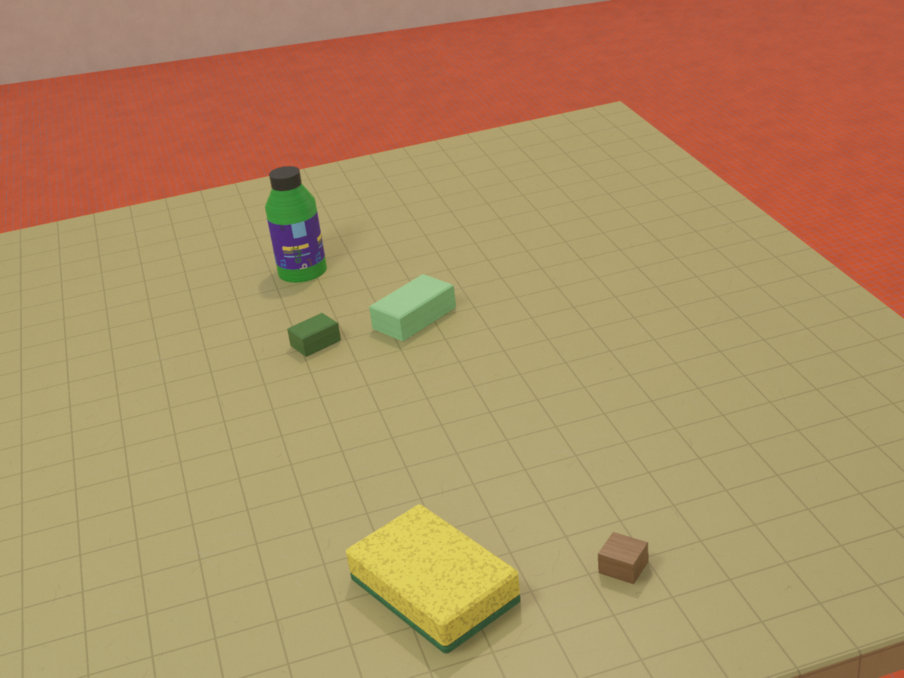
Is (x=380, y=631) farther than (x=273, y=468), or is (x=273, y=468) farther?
(x=273, y=468)

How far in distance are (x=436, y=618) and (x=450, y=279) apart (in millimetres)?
486

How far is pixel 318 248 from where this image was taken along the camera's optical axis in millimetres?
1204

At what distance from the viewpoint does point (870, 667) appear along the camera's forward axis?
747 mm

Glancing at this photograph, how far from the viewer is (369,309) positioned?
3.626ft

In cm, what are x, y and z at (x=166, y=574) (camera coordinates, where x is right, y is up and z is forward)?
(-20.2, -16.7, 85.9)

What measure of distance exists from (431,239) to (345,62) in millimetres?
2734

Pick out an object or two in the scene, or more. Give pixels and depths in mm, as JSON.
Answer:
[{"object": "block", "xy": [623, 557], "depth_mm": 801}]

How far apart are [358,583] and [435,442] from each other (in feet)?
0.544

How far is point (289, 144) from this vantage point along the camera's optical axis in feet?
10.891

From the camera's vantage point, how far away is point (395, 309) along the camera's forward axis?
3.582 ft

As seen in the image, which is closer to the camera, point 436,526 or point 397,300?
point 436,526

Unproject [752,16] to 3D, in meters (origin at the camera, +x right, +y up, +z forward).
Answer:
(0.950, 1.019, 3.843)

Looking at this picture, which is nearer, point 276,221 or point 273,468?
point 273,468

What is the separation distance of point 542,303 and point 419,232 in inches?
8.15

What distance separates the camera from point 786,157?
2929 mm

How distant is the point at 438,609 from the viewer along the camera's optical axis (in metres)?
0.764

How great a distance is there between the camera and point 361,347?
3.587ft
